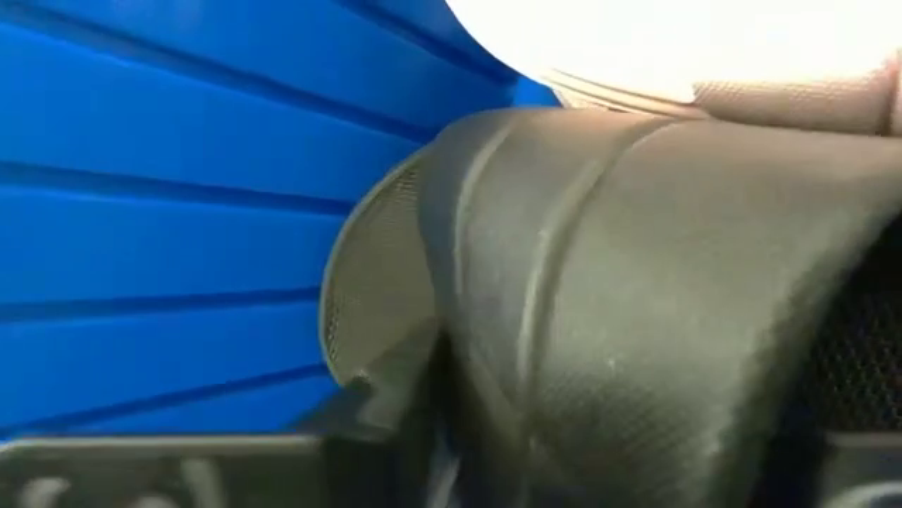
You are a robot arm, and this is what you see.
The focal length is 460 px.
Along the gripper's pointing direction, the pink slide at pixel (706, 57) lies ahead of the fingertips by 1 centimeter.
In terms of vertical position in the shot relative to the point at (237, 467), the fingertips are further up.
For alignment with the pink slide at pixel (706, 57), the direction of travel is right.
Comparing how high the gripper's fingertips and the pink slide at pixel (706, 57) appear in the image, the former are lower.
